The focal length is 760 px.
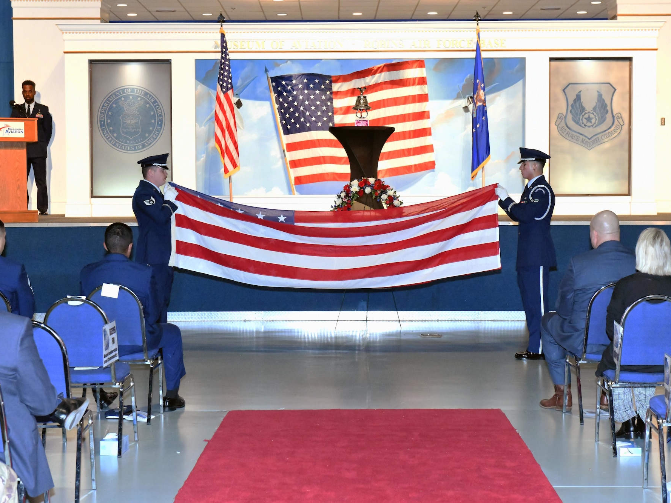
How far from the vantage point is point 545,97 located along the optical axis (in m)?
11.4

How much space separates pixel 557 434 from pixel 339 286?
9.82ft

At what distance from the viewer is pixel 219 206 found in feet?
22.1

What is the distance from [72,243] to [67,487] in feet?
15.8

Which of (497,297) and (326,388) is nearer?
(326,388)

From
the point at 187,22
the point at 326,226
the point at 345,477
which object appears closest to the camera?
the point at 345,477

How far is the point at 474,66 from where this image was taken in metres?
10.2

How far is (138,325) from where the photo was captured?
420cm

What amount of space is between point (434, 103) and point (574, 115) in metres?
2.10

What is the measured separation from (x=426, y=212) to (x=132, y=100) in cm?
624

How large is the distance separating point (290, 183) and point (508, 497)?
891 centimetres

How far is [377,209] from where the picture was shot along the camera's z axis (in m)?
7.03

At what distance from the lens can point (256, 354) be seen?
6359mm

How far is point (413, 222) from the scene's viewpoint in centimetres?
677

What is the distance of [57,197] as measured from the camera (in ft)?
39.5

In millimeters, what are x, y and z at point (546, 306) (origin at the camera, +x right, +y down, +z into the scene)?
(1738, 456, 6288)

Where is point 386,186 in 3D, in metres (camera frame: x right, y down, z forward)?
(0.50, -0.64, 7.52)

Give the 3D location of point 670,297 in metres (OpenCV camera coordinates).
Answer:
(1.54, 0.21, 3.53)

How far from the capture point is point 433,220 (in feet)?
22.1

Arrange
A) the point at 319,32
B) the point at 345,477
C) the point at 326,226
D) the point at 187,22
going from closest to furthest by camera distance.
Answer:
the point at 345,477 → the point at 326,226 → the point at 319,32 → the point at 187,22

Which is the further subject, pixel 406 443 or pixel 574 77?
pixel 574 77

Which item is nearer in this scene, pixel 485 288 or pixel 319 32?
pixel 485 288

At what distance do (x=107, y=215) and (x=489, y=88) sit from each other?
6.02 m
